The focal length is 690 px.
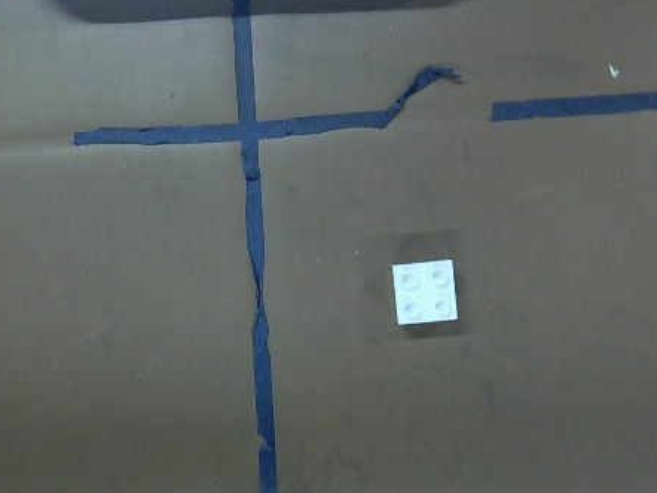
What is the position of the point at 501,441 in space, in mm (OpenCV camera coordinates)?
(97, 110, 381)

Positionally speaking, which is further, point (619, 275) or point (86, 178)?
point (86, 178)

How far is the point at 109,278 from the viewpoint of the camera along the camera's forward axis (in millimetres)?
400

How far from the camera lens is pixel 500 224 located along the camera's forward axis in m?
0.381

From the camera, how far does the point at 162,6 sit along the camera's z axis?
0.397 m

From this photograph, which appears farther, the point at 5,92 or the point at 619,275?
the point at 5,92

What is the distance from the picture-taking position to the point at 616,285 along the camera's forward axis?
37.6 centimetres

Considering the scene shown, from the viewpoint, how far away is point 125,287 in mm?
399

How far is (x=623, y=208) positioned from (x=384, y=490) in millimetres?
206

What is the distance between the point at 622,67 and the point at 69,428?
374mm

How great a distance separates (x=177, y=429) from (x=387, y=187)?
18.5 centimetres

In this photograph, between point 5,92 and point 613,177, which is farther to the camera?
point 5,92

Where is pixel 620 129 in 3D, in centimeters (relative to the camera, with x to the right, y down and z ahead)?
(15.8, -6.3, 37.6)

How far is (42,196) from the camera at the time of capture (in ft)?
1.324

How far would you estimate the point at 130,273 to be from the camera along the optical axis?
0.399 m

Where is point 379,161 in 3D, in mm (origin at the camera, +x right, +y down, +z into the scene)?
(29, -48, 387)

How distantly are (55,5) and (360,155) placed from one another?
197 millimetres

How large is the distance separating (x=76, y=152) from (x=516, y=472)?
311 millimetres

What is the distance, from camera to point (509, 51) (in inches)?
14.99

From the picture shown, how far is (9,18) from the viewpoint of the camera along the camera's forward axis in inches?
15.95

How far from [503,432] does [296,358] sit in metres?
0.123
